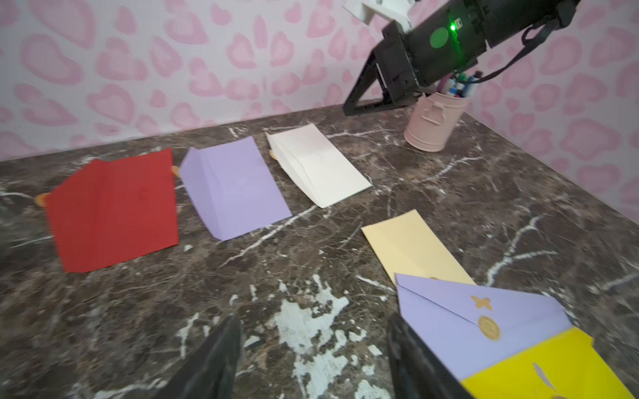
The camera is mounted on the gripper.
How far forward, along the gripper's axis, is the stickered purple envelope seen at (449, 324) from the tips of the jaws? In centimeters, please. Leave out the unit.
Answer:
11.5
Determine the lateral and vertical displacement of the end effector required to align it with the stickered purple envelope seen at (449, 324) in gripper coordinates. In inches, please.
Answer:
right by 6.6 / down by 6.4
